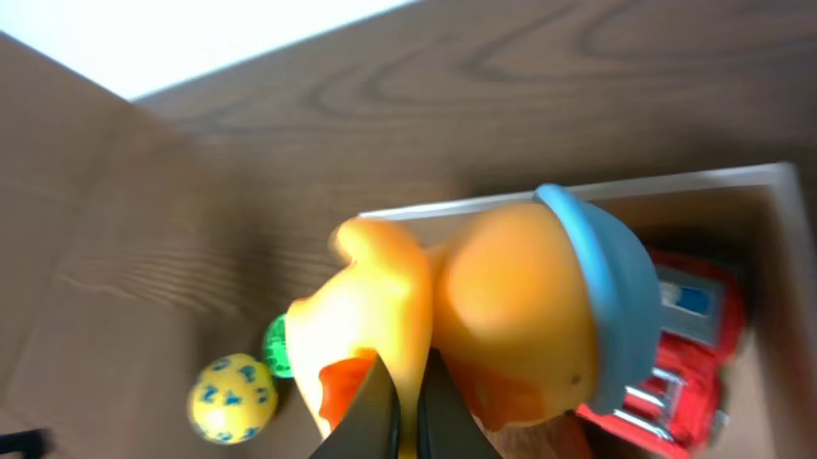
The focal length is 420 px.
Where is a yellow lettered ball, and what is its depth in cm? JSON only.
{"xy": [234, 395], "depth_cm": 30.5}
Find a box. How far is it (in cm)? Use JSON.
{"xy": [728, 214], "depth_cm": 16.3}
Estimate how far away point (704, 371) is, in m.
0.163
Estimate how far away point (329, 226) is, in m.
0.386
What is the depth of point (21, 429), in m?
0.564
